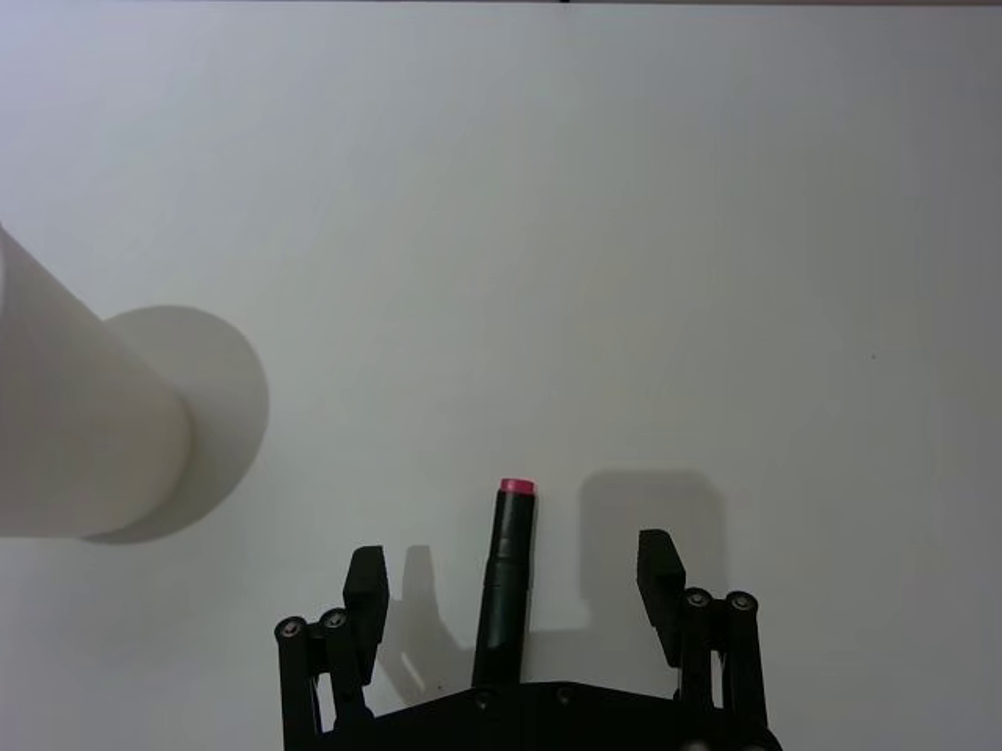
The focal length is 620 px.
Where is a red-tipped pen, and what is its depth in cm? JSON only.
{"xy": [508, 542], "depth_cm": 21.9}
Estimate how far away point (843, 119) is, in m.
0.306
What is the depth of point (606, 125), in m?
0.303
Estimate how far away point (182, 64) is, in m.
0.315
